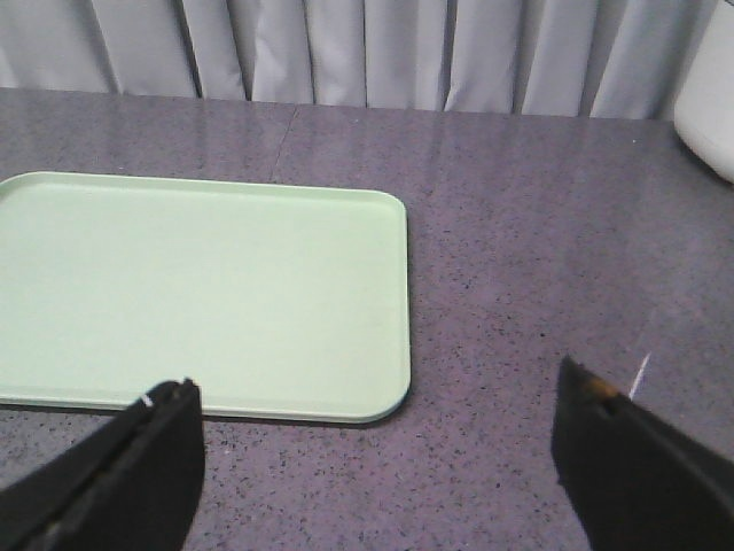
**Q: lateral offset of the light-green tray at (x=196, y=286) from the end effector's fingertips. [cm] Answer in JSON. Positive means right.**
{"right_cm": -13.3}

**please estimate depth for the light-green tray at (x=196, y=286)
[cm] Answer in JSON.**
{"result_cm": 43.4}

